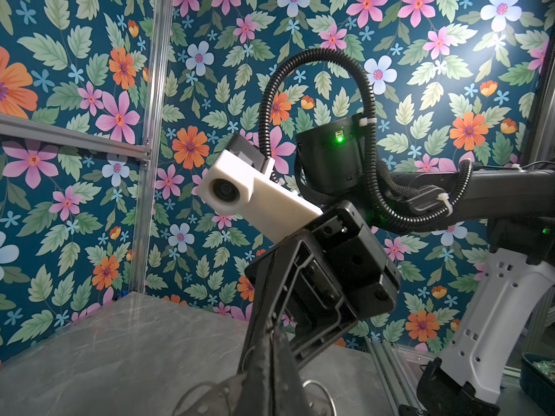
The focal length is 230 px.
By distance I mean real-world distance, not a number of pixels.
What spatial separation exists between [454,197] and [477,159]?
0.521 metres

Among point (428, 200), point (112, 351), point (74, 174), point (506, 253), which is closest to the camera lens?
point (428, 200)

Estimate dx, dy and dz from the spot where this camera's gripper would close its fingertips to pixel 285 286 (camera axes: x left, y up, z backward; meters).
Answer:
(-0.007, 0.008, -0.044)

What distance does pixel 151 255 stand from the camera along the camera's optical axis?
0.748 meters

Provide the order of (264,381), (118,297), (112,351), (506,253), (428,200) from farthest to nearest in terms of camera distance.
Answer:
(118,297) → (112,351) → (506,253) → (428,200) → (264,381)

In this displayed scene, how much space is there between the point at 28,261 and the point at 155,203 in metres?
0.324

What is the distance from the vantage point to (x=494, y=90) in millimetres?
591

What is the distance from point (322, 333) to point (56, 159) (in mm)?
600

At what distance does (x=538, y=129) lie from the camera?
0.569 meters

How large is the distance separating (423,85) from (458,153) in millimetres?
189

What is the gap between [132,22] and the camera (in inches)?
23.22

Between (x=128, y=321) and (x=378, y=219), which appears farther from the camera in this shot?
(x=128, y=321)

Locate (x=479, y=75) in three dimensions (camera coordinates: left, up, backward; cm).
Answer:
(-50.2, 30.8, -59.2)

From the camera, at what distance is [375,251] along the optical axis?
151 millimetres

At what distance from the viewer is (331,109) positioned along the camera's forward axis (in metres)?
0.643

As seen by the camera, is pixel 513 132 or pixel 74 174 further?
pixel 513 132

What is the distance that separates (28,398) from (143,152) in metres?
0.535

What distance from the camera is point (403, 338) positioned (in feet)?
2.203

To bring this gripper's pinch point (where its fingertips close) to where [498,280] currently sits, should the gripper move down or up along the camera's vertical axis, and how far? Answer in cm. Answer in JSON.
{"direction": "down", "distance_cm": 4.7}

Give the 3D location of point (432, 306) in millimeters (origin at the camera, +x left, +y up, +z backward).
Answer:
(-432, -260, -654)

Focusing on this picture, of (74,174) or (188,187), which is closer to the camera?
(74,174)

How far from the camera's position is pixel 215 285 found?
0.731 metres

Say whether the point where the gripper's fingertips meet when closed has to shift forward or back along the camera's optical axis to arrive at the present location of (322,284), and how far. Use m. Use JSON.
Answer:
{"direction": "forward", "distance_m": 0.059}

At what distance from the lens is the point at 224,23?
2.175 ft

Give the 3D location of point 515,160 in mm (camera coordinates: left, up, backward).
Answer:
(-598, 112, -597)

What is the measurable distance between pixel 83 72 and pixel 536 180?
0.778 m

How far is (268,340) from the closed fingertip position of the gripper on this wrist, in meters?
0.009
